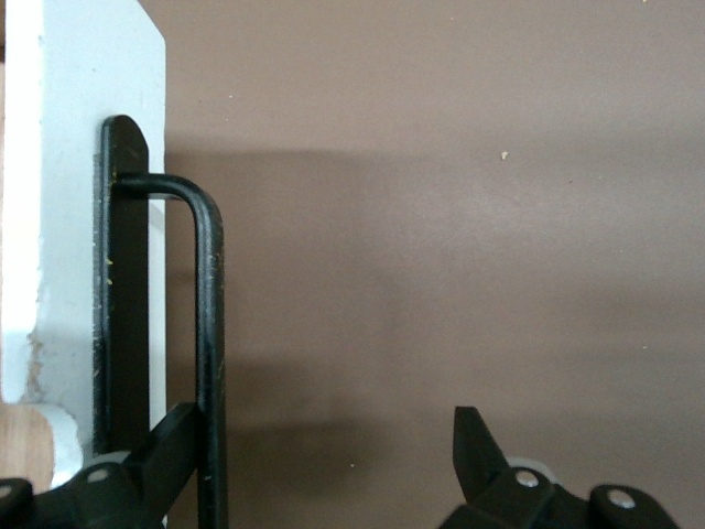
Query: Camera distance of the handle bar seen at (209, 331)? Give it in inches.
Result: approximately 5.7 in
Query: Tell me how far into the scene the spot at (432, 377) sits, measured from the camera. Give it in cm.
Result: approximately 29.0 cm
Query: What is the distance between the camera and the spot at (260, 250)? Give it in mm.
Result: approximately 295 mm
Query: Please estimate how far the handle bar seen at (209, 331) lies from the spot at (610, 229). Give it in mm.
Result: approximately 277 mm
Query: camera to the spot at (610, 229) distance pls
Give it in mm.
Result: approximately 295 mm
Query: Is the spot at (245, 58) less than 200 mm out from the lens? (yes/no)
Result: no
